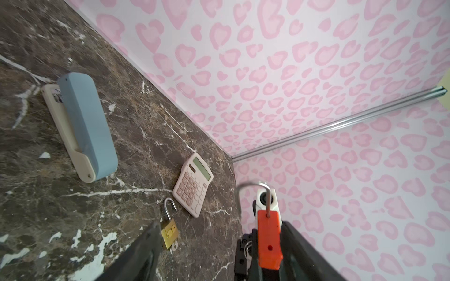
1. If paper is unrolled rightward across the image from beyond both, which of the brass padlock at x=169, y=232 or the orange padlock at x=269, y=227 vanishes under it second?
the orange padlock
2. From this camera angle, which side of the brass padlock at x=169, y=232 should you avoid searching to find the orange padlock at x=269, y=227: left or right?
left
